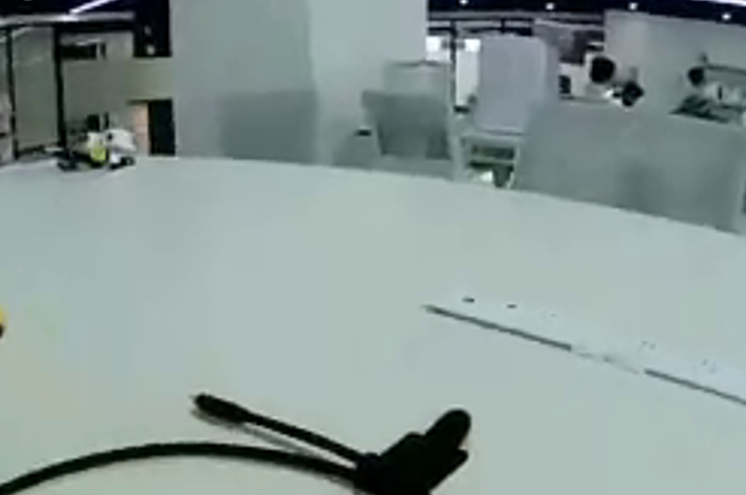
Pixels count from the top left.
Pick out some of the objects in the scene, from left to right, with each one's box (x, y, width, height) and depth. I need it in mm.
1. office chair: [362, 91, 103, 87], 2546 mm
2. office chair: [468, 36, 91, 100], 2191 mm

